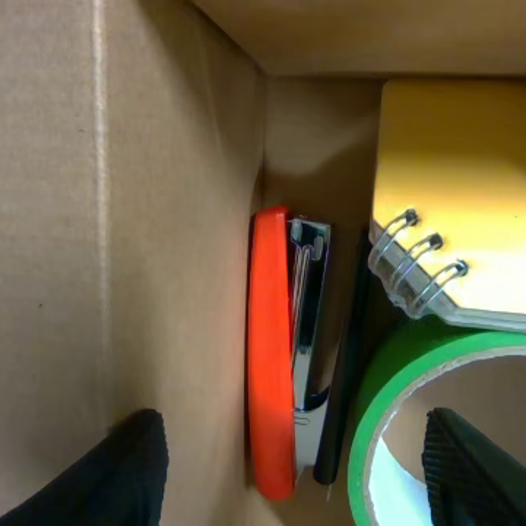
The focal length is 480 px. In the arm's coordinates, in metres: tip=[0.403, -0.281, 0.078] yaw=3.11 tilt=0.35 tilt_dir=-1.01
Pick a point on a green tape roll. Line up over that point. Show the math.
Green tape roll: pixel (427, 349)
Spot straight below the gripper: (337, 327)
Offset right in the image ≈ 0.027 m
Offset up in the image ≈ 0.007 m (as if seen from straight overhead; perspective puts the point's pixel below the landing spot)
Image right, in the arm's axes = (cos(yaw), sin(yaw)) = (cos(3.11), sin(3.11)) = (-1.000, 0.032)
Image up, in the arm's axes = (-sin(yaw), cos(yaw)) = (-0.032, -1.000)
Move = offset right × image right + offset up × image up = 0.027 × (-1.000, 0.032) + 0.007 × (-0.032, -1.000) = (-0.027, -0.006) m
Target = tip + move = (0.403, -0.281) + (-0.027, -0.006) = (0.376, -0.287) m
Distance to move = √((-0.027)² + (-0.006)²) = 0.028 m
Already lined up (within 0.02 m)? 0.028 ≥ 0.02, so no
